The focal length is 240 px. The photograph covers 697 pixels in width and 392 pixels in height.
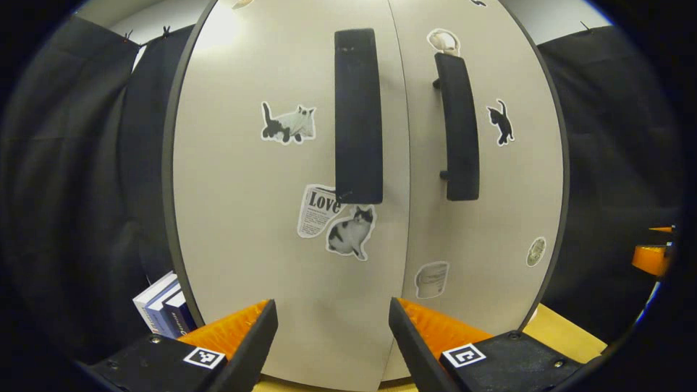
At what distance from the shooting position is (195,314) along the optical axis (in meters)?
0.218

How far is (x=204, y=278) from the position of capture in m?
0.191

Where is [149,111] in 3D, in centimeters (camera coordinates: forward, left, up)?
(58.8, 76.6, 37.1)

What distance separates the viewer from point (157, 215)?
2.087 feet

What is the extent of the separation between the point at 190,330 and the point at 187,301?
100 millimetres

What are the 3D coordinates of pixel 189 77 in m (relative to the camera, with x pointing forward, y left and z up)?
(0.168, 0.164, 0.140)

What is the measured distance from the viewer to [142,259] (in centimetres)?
60.8

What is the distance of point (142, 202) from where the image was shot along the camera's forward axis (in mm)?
610

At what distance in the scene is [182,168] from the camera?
177 millimetres

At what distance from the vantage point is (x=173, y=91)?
18.0 cm

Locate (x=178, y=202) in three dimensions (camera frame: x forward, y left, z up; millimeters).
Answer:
(180, 163, -8)

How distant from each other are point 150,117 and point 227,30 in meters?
0.769

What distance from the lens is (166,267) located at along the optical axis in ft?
2.144

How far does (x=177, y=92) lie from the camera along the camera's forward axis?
179 mm
